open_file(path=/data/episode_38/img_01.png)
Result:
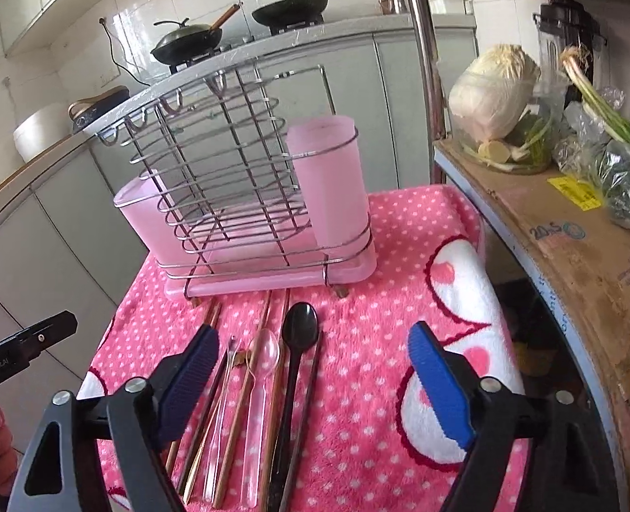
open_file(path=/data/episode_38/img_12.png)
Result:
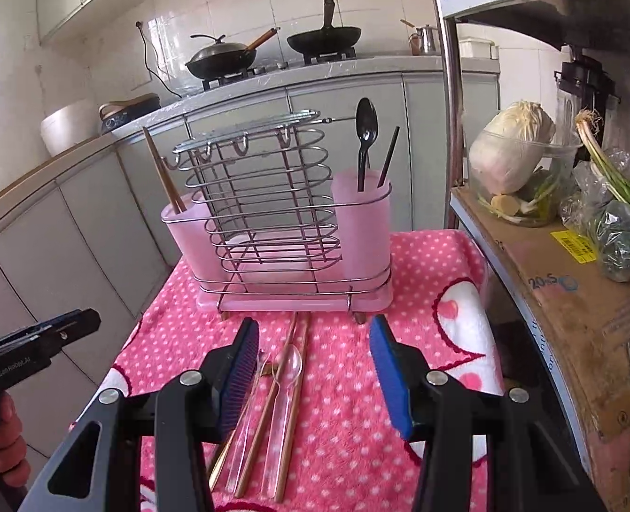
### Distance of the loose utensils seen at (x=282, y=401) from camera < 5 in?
no

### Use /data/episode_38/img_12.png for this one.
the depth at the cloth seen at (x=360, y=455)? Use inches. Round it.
approx. 9 in

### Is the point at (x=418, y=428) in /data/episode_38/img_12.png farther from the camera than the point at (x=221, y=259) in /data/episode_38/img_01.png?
no

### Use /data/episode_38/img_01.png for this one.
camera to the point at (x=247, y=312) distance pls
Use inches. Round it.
approx. 13 in

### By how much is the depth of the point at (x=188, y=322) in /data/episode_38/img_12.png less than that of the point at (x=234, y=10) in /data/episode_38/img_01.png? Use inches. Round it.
13 in

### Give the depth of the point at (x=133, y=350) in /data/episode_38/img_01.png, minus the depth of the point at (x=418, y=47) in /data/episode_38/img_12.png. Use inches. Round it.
-27 in

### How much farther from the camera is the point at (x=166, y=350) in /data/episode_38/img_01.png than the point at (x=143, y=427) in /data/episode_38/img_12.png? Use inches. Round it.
10 in

